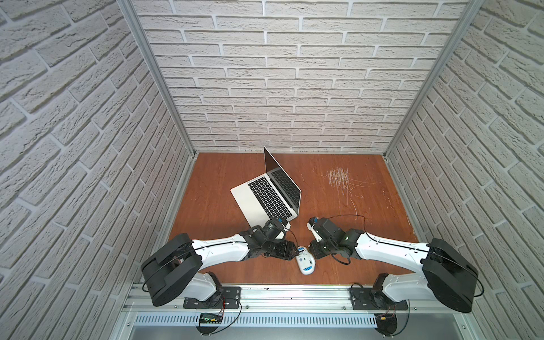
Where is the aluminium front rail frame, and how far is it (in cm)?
(203, 313), 73.3 cm
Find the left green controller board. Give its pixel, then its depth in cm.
(205, 318), 73.7 cm
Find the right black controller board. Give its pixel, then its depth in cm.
(386, 323), 72.5 cm
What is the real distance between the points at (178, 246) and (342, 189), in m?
0.827
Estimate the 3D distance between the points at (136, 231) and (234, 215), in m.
0.387
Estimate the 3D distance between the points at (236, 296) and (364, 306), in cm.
46.5
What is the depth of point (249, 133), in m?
1.171
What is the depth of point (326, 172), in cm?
114.1
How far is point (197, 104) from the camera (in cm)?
102.7
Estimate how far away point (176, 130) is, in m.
1.096
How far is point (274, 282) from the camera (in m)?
0.793
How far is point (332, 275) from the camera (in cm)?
81.4
